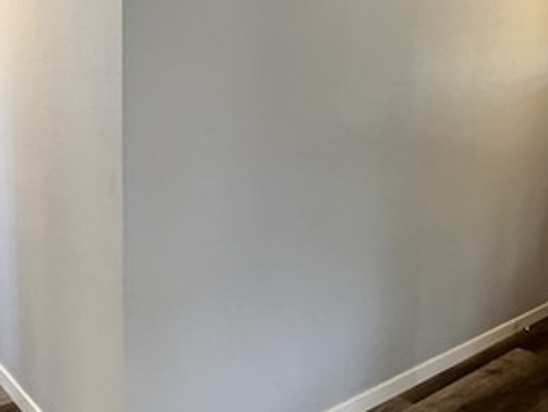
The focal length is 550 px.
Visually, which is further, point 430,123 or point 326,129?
point 430,123

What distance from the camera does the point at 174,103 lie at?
5.27ft

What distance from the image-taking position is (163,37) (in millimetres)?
1546

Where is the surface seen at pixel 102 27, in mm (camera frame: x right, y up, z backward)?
(-499, 513, -1548)

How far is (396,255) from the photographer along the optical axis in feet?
8.24

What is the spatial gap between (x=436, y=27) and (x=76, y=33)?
5.01 ft

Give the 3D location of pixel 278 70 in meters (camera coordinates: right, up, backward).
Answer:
(0.00, 0.45, -1.85)

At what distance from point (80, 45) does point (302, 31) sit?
74cm

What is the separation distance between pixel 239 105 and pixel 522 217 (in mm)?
2199

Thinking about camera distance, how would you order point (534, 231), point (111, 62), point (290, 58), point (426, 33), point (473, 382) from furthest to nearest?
point (534, 231), point (473, 382), point (426, 33), point (290, 58), point (111, 62)

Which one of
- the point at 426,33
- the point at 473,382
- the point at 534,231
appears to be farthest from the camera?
the point at 534,231

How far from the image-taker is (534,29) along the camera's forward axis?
10.1 feet

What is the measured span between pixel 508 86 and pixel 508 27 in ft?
0.95

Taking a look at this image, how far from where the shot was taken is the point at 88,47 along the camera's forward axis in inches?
63.9

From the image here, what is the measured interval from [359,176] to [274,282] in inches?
22.3

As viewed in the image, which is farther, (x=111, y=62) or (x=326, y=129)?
(x=326, y=129)

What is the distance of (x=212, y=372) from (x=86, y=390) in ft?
1.46

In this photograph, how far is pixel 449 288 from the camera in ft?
9.47

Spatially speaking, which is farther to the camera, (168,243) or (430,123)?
(430,123)

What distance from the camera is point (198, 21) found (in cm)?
161

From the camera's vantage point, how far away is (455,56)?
2579mm

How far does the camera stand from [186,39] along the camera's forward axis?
5.23 ft

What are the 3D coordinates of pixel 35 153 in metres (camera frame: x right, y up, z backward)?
(-0.91, 0.20, -2.00)
